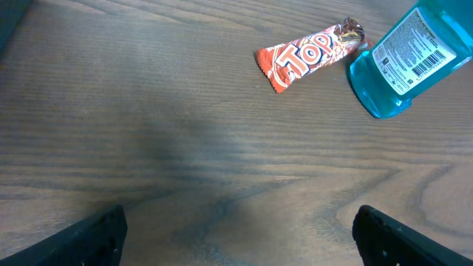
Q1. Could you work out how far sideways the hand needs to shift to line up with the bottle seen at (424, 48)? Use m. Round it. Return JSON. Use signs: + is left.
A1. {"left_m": -0.16}

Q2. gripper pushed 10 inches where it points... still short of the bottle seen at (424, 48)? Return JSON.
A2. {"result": false}

